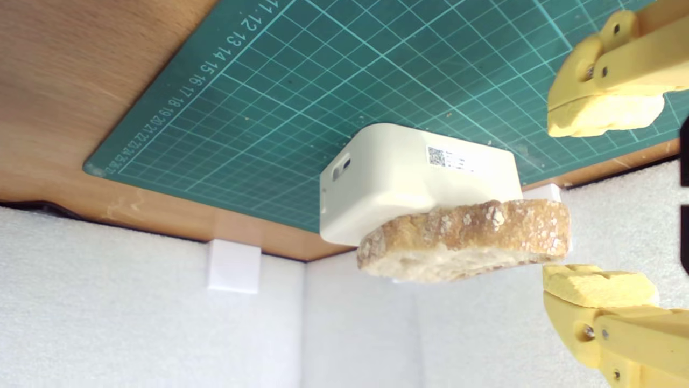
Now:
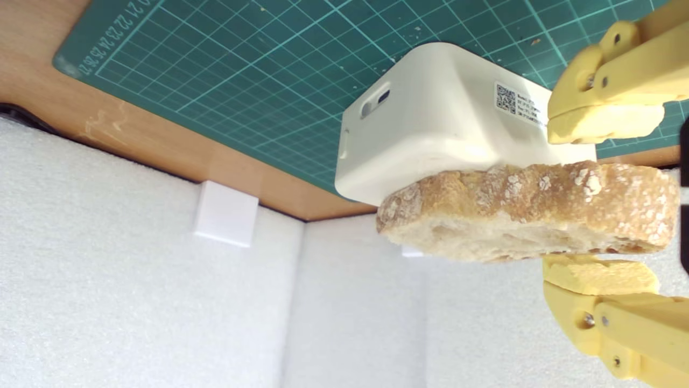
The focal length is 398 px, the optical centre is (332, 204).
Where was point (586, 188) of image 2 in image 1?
[494, 221]
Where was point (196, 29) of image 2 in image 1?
[198, 135]
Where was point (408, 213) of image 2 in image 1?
[377, 251]
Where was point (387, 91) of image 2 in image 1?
[349, 160]
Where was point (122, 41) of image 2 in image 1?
[141, 149]
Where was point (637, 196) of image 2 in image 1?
[532, 222]
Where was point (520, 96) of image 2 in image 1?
[448, 152]
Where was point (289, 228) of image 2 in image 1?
[291, 269]
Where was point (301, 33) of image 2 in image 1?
[277, 129]
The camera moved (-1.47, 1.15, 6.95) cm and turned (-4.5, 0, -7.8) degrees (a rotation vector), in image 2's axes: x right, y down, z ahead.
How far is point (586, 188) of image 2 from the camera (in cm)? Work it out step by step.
In image 1: (494, 221)
Lens distortion: small
Corrected for the turn = (494, 221) rotated by (4.5, 0, 7.8) degrees = (492, 212)
Disparity in x = 492 - 586 = -94 px
Pixels from centre = 492 - 332 = 160 px
Depth = (focal length · move right - pixels from centre · move ahead) / disparity = (398 · (-1.47) - 160 · 6.95) / (-94) = (-585.06 - 1112) / (-94) = -1697.06 / (-94) = 18.1 cm
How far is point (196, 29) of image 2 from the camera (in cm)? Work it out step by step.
In image 1: (198, 135)
Lens distortion: small
Corrected for the turn = (198, 135) rotated by (4.5, 0, 7.8) degrees = (208, 84)
Disparity in y = 84 - 29 = 55 px
Pixels from centre = 84 - 204 = -120 px
Depth = (focal length · move down - pixels from centre · move ahead) / disparity = (398 · 1.15 - (-120) · 6.95) / 55 = (457.7 - (-834)) / 55 = 1291.7 / 55 = 23.5 cm
